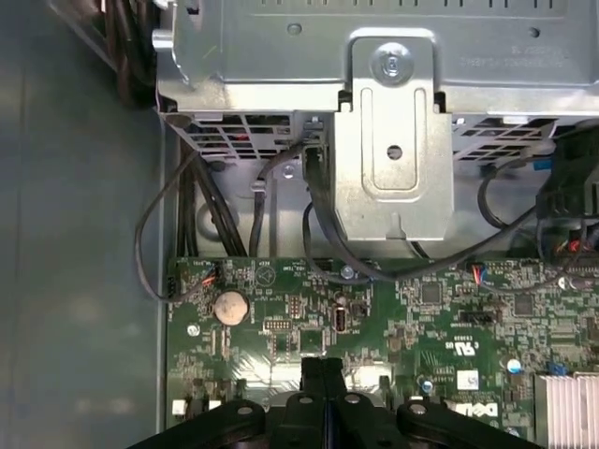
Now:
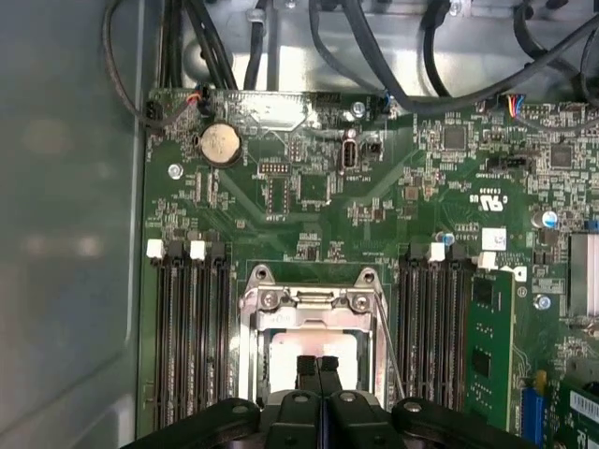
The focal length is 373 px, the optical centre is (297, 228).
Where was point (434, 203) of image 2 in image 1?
[415, 350]
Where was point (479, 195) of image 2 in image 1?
[454, 342]
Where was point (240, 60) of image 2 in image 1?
[245, 218]
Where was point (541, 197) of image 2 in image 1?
[507, 342]
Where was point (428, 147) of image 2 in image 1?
[408, 302]
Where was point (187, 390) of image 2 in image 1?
out of view
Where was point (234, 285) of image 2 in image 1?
hidden
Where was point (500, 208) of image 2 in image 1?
[472, 352]
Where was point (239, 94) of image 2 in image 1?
[245, 260]
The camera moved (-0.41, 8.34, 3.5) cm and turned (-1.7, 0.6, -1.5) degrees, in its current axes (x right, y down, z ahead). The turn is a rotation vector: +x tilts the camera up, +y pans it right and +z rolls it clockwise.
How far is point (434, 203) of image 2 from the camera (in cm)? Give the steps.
In image 1: (415, 350)
Lens distortion: small
With the camera's turn undone = (415, 350) rotated by (1.7, -0.6, 1.5) degrees = (407, 340)
Parallax in y = 340 − 203 = 137 px
Pixels from centre = 340 − 228 = 112 px
Depth = (focal length × move down − pixels from centre × move ahead) ÷ parallax = (373 × 8.34 − 112 × 3.5) ÷ 137 = (3110.82 − 392) ÷ 137 = 2718.82 ÷ 137 = 19.8 cm
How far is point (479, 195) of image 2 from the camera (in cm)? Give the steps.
In image 1: (454, 342)
Lens distortion: small
With the camera's turn undone = (454, 342) rotated by (1.7, -0.6, 1.5) degrees = (445, 333)
Parallax in y = 333 − 195 = 138 px
Pixels from centre = 333 − 228 = 105 px
Depth = (focal length × move down − pixels from centre × move ahead) ÷ parallax = (373 × 8.34 − 105 × 3.5) ÷ 138 = (3110.82 − 367.5) ÷ 138 = 2743.32 ÷ 138 = 19.9 cm
